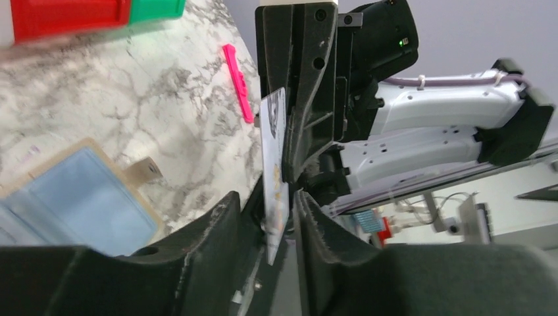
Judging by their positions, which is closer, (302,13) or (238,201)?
(238,201)

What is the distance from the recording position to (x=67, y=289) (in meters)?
0.030

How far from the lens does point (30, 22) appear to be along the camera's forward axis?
193 mm

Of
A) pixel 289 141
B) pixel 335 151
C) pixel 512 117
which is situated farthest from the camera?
pixel 335 151

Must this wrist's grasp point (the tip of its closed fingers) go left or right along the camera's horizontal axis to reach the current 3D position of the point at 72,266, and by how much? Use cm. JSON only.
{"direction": "left", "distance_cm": 1.6}

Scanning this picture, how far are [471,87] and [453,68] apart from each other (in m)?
0.361

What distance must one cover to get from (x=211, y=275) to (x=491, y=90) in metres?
0.392

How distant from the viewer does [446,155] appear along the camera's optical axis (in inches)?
16.06

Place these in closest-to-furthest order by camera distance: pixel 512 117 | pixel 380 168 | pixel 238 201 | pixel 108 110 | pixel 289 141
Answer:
pixel 238 201
pixel 289 141
pixel 108 110
pixel 512 117
pixel 380 168

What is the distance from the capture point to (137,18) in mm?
298

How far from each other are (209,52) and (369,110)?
0.314 metres

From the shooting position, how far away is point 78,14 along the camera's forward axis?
230mm

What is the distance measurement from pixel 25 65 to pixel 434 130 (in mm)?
465

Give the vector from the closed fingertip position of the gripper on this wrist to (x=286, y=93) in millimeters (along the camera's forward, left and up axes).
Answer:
(36, -10, 63)

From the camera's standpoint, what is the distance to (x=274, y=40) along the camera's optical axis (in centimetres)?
19.7

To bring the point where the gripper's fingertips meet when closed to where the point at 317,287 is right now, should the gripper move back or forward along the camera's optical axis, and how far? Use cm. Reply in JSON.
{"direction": "back", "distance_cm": 9.3}

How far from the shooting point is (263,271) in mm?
417

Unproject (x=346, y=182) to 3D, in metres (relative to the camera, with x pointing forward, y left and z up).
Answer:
(0.444, -0.101, -0.033)

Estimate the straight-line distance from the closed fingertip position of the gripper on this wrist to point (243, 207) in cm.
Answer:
29.7

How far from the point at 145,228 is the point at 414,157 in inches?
14.23

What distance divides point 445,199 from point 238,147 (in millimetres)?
690

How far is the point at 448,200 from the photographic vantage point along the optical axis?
0.849 m

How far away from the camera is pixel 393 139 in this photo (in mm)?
434

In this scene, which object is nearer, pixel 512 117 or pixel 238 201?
pixel 238 201

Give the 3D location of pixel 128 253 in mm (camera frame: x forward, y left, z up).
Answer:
(235, 127, -77)

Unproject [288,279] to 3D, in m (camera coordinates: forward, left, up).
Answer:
(0.480, -0.011, -0.199)
